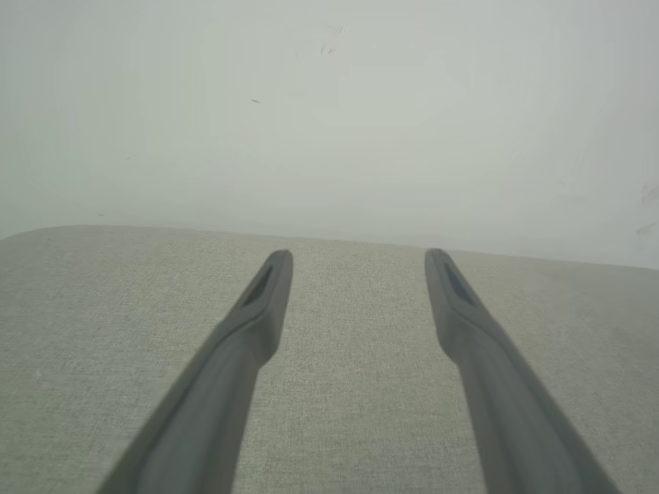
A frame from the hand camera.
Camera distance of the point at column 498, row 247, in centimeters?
68 centimeters or so.

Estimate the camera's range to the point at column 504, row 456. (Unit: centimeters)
That's 5 centimeters.

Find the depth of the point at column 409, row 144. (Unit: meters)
It's about 0.59 meters away.

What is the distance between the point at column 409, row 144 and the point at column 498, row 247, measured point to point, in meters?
approx 0.30 meters

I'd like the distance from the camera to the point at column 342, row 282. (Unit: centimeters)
The point at column 342, row 282 sits about 38 centimeters away.

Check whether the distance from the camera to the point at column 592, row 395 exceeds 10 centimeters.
Yes

